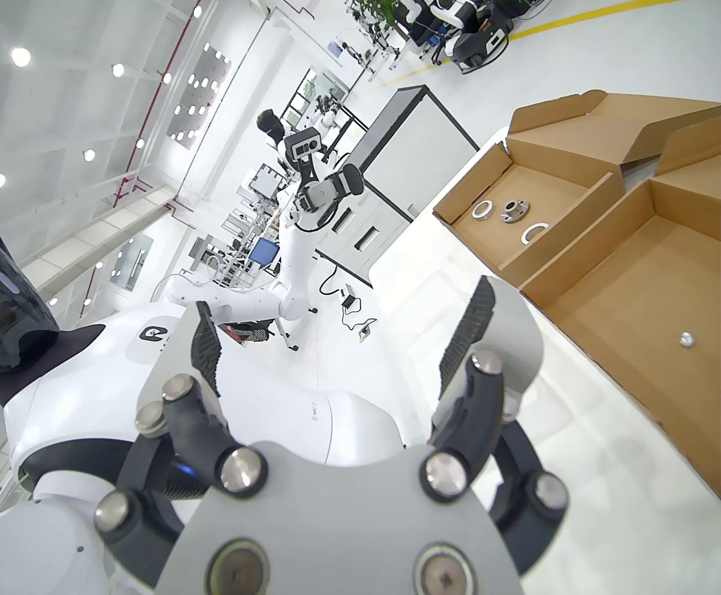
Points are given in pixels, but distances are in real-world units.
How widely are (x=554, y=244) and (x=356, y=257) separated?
0.862 m

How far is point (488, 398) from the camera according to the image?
0.067 meters

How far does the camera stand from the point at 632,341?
11.90 inches

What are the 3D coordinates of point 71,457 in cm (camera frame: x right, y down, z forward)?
(-29.1, 17.8, 26.9)

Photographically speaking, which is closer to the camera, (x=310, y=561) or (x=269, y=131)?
(x=310, y=561)

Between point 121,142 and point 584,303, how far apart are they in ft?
23.843

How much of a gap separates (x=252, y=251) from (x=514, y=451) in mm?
3814

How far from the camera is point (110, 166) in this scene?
16.894ft

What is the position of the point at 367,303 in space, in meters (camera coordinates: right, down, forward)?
(0.177, 0.127, 2.385)

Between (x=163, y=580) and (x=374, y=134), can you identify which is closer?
(x=163, y=580)

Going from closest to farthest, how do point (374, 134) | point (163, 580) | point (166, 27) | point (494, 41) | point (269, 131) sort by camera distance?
point (163, 580) → point (374, 134) → point (269, 131) → point (494, 41) → point (166, 27)

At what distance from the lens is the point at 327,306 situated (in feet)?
10.557

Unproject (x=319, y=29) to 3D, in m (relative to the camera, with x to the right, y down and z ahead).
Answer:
(-0.459, -4.572, 4.515)

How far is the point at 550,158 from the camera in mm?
497

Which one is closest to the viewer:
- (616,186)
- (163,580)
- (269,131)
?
(163,580)

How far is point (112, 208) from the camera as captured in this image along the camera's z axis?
211.25 inches

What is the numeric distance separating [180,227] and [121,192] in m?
1.416

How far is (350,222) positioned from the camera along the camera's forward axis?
1094mm

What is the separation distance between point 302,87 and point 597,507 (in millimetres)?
6339

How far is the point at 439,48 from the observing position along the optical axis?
2853 mm

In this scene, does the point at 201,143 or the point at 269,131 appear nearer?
the point at 269,131

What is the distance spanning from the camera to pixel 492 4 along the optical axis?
2392 mm

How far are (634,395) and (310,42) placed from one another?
635.3 cm
